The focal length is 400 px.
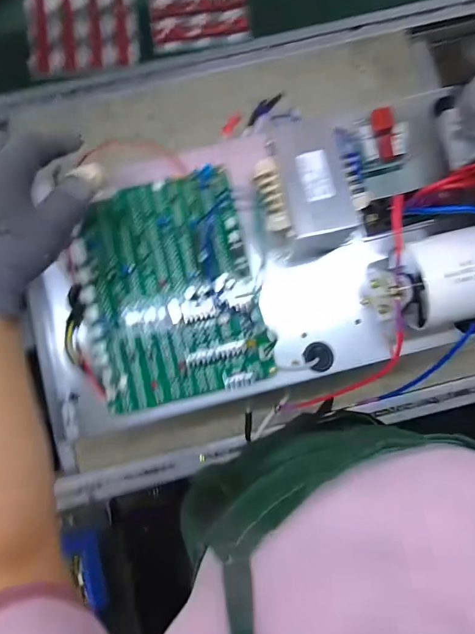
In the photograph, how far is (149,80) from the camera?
671mm

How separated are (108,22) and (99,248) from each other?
1.755 ft

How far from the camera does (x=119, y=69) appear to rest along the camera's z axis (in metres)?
0.68

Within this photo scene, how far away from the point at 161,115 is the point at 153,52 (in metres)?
0.11

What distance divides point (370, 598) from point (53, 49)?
0.84 meters

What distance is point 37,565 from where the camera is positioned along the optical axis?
0.28m

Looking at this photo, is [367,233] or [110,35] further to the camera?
[110,35]

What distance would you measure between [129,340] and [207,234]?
0.12m

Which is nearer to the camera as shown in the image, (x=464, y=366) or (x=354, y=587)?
(x=354, y=587)

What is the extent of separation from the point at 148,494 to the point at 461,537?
564mm

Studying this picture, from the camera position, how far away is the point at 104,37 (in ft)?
2.21

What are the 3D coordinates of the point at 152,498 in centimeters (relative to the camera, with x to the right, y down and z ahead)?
(-14.0, 29.8, 66.8)

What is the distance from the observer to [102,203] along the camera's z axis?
0.39 metres

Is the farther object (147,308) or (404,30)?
(404,30)

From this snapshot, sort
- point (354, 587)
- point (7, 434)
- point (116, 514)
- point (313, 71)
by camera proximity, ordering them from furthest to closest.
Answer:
point (313, 71) → point (116, 514) → point (7, 434) → point (354, 587)

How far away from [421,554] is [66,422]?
0.32 m

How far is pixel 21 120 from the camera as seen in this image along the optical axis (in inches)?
26.00

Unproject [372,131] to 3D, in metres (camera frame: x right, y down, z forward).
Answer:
(0.132, -0.183, 0.384)

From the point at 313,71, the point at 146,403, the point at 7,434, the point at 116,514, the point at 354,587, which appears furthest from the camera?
the point at 313,71

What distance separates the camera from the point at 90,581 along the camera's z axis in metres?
0.57

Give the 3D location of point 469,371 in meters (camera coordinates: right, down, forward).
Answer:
(0.382, 0.089, 0.652)

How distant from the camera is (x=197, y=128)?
69.8 centimetres

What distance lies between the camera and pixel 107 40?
0.67m
